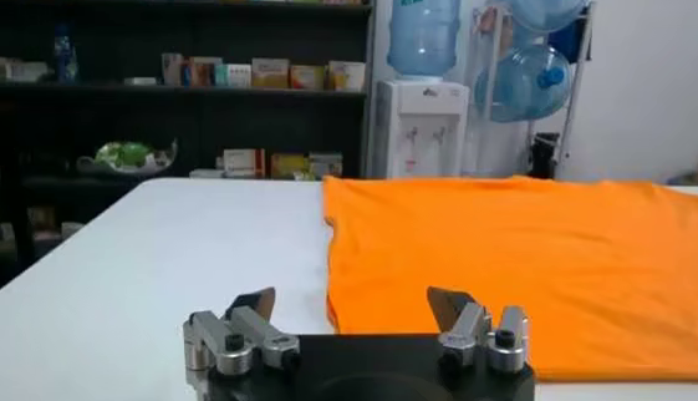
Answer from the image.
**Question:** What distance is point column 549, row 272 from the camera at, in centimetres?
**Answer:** I'd say 38.8 centimetres.

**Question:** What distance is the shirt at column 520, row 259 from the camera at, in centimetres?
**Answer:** I'd say 41.0 centimetres.

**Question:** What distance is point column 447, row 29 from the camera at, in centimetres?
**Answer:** I'd say 151.8 centimetres.

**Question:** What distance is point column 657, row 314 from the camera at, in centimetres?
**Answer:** I'd say 32.9 centimetres.

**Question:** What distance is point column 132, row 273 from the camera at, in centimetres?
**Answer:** I'd say 35.6 centimetres.

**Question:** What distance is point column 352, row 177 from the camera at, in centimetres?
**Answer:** I'd say 194.0 centimetres.

